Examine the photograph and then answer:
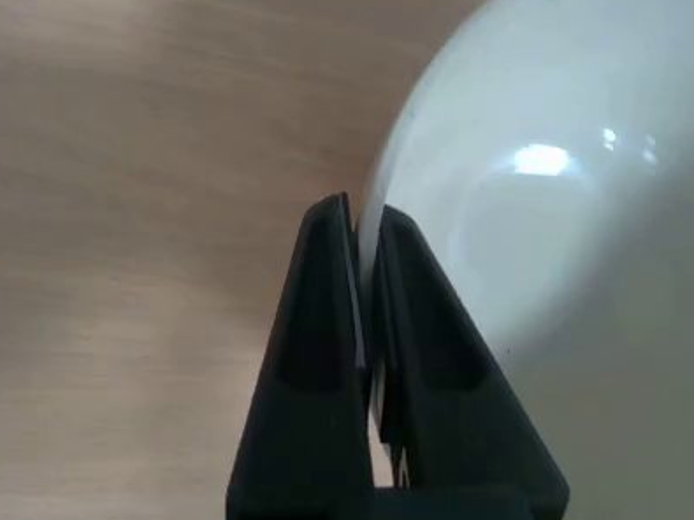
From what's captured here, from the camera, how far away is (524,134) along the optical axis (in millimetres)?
164

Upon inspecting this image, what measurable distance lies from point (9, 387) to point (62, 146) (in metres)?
0.054

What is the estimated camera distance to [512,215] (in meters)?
0.172

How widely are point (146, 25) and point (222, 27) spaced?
0.063 feet

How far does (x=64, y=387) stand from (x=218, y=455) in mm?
37

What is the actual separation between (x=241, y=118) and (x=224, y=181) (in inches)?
0.70

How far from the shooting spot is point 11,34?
0.408ft

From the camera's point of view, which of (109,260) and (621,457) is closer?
(109,260)

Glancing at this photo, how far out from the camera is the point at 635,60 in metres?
0.149

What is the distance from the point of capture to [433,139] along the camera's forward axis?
14.6cm

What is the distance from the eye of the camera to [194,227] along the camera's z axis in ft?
0.442

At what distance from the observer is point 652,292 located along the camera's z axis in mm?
178

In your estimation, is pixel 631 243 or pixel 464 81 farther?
pixel 631 243

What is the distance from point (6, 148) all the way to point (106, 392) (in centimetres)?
5.8

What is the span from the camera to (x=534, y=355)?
17.6cm

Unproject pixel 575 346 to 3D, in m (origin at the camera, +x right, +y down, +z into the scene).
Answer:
(0.069, 0.027, 0.178)

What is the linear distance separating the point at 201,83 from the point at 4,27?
4.6cm

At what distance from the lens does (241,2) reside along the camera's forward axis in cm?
15.0

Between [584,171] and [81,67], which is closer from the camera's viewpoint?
[81,67]

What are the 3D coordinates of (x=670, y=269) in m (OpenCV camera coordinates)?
(0.098, 0.003, 0.177)

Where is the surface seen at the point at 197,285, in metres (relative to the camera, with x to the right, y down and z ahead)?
(-0.035, 0.006, 0.133)
